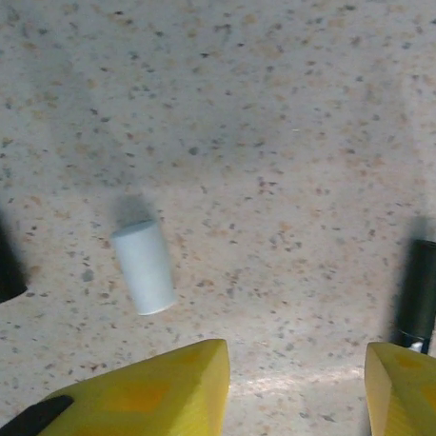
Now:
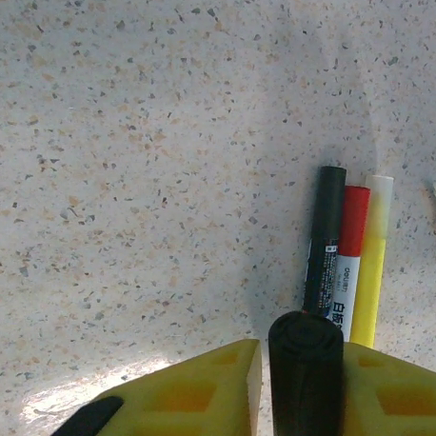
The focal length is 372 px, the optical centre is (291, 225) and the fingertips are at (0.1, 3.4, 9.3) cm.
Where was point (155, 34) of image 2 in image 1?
[389, 50]
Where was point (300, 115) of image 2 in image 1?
out of view
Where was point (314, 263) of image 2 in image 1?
out of view
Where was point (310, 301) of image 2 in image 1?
out of view
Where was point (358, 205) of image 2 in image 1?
out of view
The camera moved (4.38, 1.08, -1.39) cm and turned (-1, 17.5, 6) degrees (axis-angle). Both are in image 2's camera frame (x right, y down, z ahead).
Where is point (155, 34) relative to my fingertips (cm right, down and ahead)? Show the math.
Same point in image 1: (389, 50)
Lens distortion: small
Without the rotation = (389, 50) rotated by (1, -17.5, -6) degrees = (255, 43)
Disparity in x = 255 - 155 = 100 px
Pixels from centre = 255 - 291 = -36 px
Depth = (focal length × move right - pixels from centre × move ahead) / disparity = (372 × 4.38 - (-36) × (-1.39)) / 100 = (1629.36 - 50.04) / 100 = 1579.32 / 100 = 15.8 cm
Right of the camera = (x - centre x) × depth / focal length = (155 - 291) × 15.8 / 372 = -5.8 cm
Down from the camera = (y - centre y) × depth / focal length = (34 - 225) × 15.8 / 372 = -8.1 cm
Offset = (right, down, depth) - fingertips = (-5.8, -8.1, 15.8) - (0.1, 3.4, 9.3) = (-5.9, -11.5, 6.5) cm
Would closing now pinch that exact spot? no
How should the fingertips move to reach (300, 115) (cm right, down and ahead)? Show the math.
Same point in image 1: out of view, so can't triangulate
Estimated depth ≈ 19.0 cm
Right of the camera = (x - centre x) × depth / focal length = (300 - 291) × 19.0 / 372 = 0.5 cm
Down from the camera = (y - centre y) × depth / focal length = (115 - 225) × 19.0 / 372 = -5.6 cm
Offset = (right, down, depth) - fingertips = (0.5, -5.6, 19.0) - (0.1, 3.4, 9.3) = (0.4, -9.0, 9.7) cm
Would closing now pinch that exact spot? no
